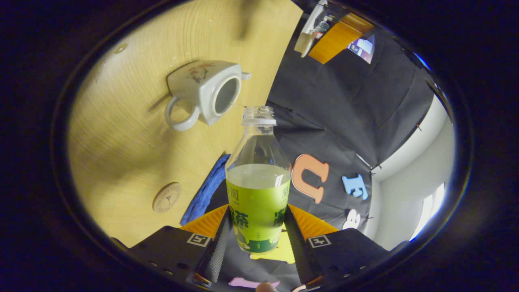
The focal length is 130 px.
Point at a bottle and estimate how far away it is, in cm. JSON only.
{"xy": [258, 167], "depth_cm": 9.8}
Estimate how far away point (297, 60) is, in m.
0.73
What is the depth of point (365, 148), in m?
1.03
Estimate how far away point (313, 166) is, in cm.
83.6
